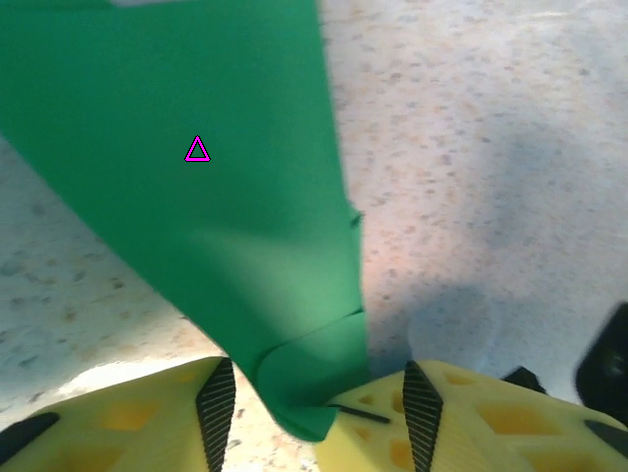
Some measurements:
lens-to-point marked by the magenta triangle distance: 9.7 cm
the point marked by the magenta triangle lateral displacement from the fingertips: left 3.2 cm
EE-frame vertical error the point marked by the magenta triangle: up 4.8 cm
